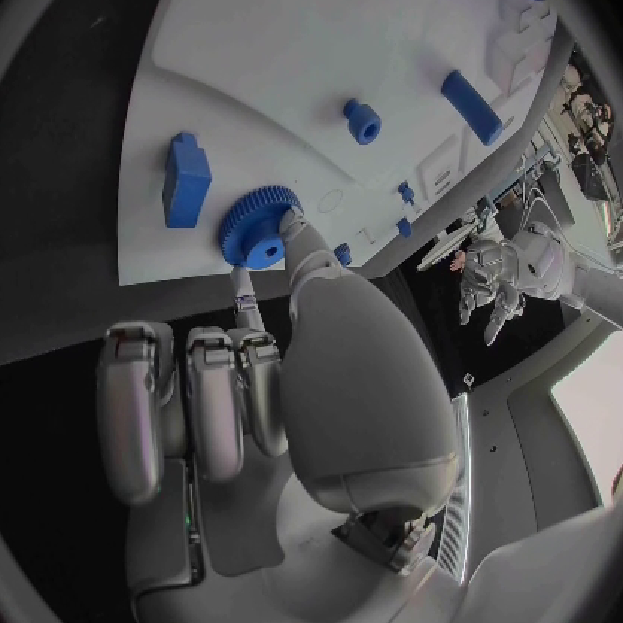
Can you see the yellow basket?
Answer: no
Now determine: pixel (416, 163) or the small blue block at (187, 178), which is farther from the camera?
Answer: pixel (416, 163)
